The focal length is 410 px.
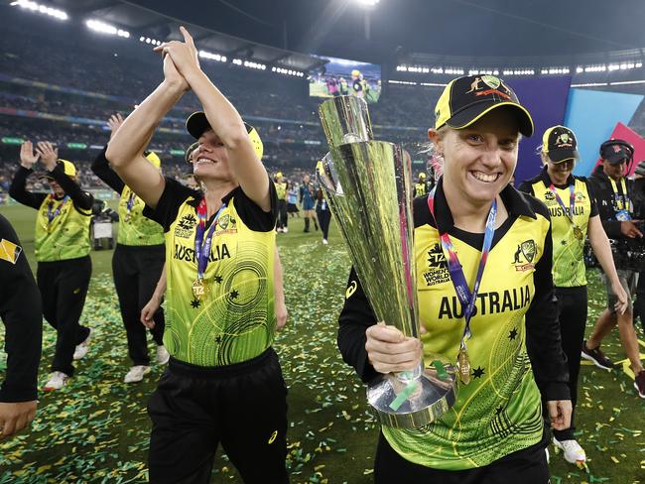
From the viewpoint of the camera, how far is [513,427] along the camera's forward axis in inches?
61.0

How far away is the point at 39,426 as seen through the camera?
145 inches

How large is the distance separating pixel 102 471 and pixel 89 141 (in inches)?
1844

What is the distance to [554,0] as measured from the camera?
4328 cm

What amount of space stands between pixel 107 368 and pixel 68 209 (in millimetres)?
1941

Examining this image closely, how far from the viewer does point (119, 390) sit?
437 cm

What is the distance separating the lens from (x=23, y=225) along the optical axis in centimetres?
1789

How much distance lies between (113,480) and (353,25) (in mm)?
60848

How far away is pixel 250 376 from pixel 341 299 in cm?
563

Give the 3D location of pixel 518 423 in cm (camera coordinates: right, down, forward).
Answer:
(75, 69, 157)

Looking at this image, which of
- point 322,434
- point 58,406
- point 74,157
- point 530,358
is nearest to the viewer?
point 530,358

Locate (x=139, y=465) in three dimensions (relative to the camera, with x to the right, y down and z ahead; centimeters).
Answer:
(-138, 169, 308)

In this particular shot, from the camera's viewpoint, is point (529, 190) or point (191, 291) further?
point (529, 190)

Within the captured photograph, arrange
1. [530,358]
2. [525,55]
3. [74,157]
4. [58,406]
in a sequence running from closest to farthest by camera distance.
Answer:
[530,358] < [58,406] < [74,157] < [525,55]

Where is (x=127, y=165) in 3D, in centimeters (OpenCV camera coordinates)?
(-95, -38, 200)

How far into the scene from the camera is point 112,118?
3.39m

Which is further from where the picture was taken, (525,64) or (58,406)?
(525,64)

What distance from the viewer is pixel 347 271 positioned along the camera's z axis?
389 inches

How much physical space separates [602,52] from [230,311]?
68029mm

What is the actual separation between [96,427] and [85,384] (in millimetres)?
1075

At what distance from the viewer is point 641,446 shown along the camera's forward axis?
303cm

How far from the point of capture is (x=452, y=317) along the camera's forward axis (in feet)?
4.83
